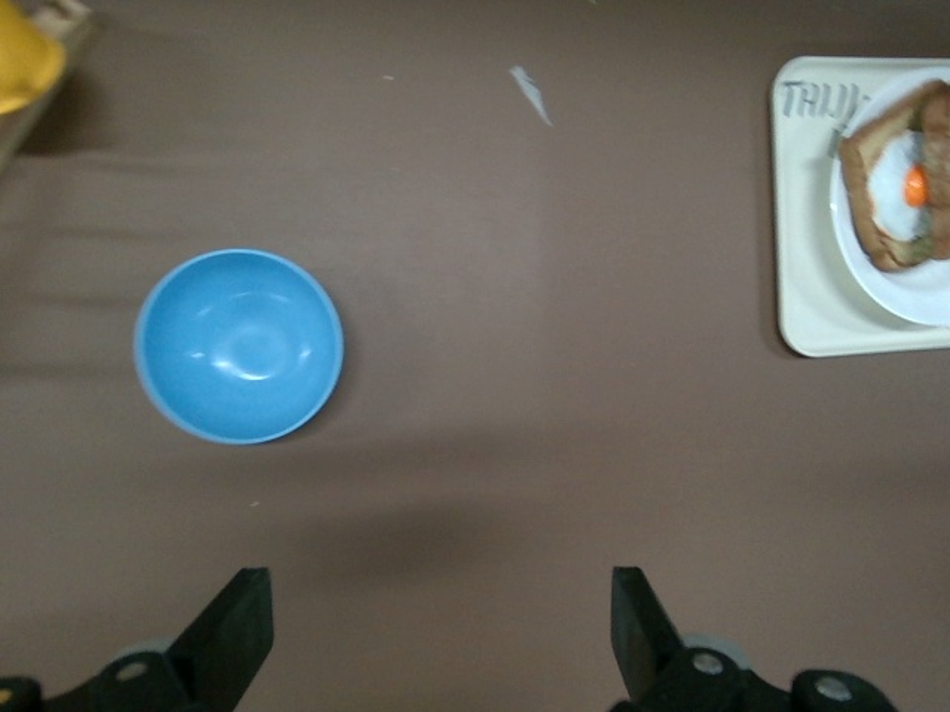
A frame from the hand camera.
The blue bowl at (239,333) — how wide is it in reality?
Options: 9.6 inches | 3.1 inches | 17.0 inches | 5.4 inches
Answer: 5.4 inches
